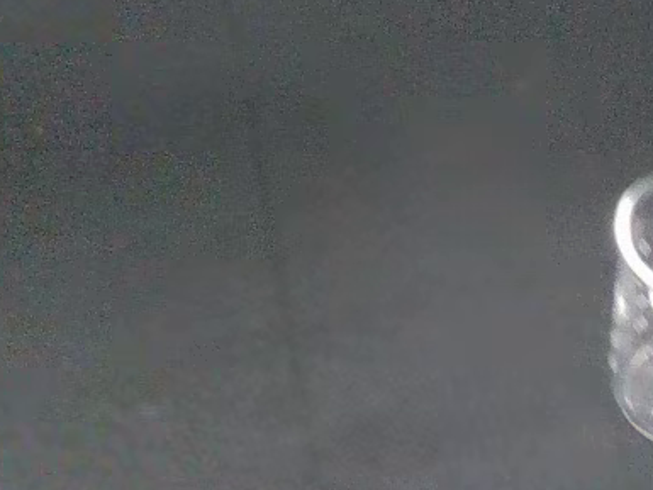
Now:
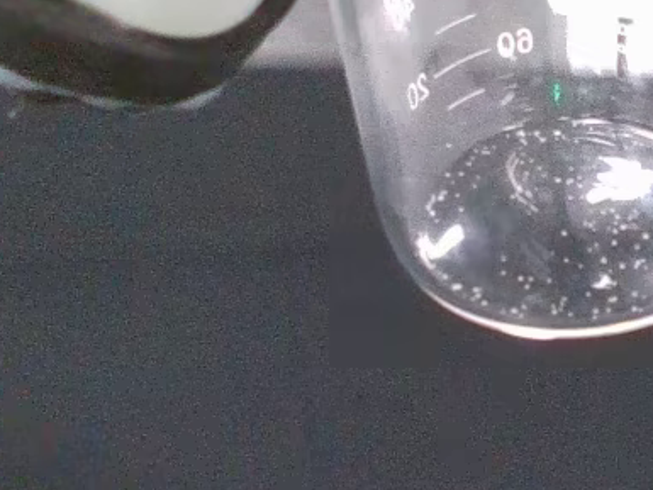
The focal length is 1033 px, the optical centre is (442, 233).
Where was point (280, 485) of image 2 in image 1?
[214, 101]
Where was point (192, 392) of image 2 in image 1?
[118, 29]
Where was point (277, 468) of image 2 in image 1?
[209, 86]
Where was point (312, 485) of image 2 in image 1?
[245, 96]
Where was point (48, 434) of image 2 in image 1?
out of view
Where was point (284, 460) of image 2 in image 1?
[215, 78]
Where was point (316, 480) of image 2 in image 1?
[247, 92]
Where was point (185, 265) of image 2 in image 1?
out of view
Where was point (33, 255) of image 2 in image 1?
out of view
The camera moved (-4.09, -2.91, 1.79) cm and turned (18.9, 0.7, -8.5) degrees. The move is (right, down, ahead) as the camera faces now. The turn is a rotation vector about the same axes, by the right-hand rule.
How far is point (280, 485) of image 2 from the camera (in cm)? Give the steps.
Match in image 1: (214, 101)
Lens distortion: small
Corrected for the turn = (214, 101) rotated by (-18.9, -0.7, 8.5) degrees = (196, 410)
Parallax in x = 196 - 280 = -84 px
Pixels from centre = 196 - 442 = -246 px
Depth = (focal length * move right - pixels from centre * move ahead) / parallax = (1033 * (-4.09) - (-246) * 1.79) / (-84) = (-4224.97 - (-440.34)) / (-84) = -3784.63 / (-84) = 45.1 cm
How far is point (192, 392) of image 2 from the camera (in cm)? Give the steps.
Match in image 1: (118, 29)
Lens distortion: small
Corrected for the turn = (118, 29) rotated by (-18.9, -0.7, 8.5) degrees = (118, 326)
Parallax in x = 118 - 192 = -74 px
Pixels from centre = 118 - 442 = -324 px
Depth = (focal length * move right - pixels from centre * move ahead) / parallax = (1033 * (-4.09) - (-324) * 1.79) / (-74) = (-4224.97 - (-579.96)) / (-74) = -3645.01 / (-74) = 49.3 cm
